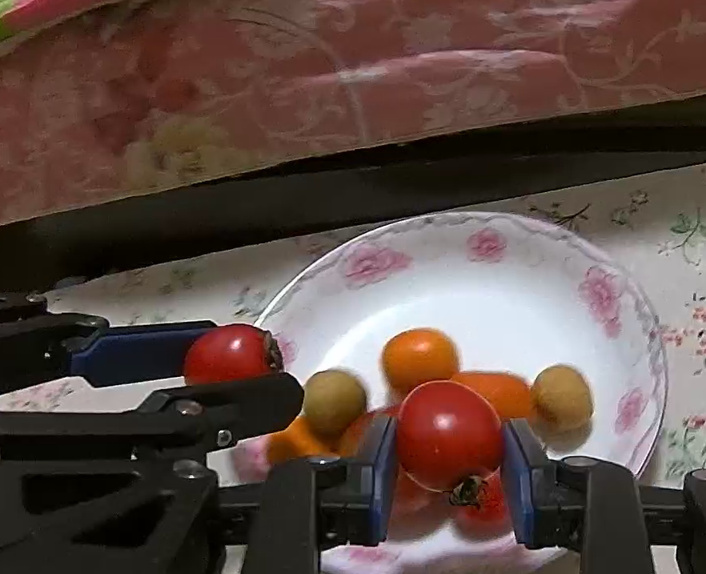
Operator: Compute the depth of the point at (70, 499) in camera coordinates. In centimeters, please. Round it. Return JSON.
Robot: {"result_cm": 10}
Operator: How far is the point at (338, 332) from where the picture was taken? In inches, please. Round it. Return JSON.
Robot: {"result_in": 11}
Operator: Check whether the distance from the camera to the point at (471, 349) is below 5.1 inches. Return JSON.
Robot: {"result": false}
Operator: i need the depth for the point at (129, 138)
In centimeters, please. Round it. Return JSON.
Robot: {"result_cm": 34}
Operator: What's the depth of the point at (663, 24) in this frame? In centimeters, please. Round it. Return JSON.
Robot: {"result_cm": 23}
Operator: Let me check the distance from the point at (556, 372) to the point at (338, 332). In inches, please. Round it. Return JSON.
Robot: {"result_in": 4}
